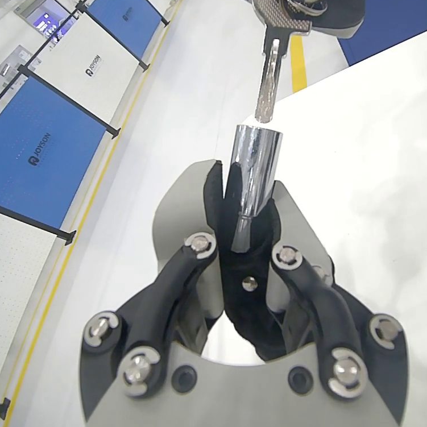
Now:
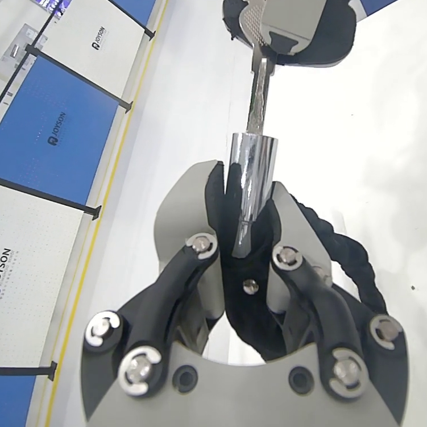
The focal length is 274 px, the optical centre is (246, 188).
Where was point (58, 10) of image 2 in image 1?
[55, 36]
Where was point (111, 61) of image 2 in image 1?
[103, 88]
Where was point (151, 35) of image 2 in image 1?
[145, 67]
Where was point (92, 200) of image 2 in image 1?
[67, 224]
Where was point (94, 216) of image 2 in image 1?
[67, 241]
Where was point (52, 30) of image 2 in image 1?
[46, 54]
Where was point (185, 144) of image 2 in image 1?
[169, 172]
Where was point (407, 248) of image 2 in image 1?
[387, 278]
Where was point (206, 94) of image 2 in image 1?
[194, 126]
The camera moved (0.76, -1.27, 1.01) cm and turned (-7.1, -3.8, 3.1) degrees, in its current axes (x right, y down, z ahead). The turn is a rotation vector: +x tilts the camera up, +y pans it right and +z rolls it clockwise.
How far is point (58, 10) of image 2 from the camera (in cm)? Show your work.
Match in image 1: (55, 36)
Lens distortion: too large to triangulate
Depth by eye ≈ 305.5 cm
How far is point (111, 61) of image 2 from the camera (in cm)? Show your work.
Match in image 1: (103, 88)
Lens distortion: small
Without the rotation = (103, 88) rotated by (7.1, 3.8, -3.1) degrees = (113, 59)
Shift in x = 113 - 111 = 2 px, too small to triangulate
Depth by eye ≈ 338.1 cm
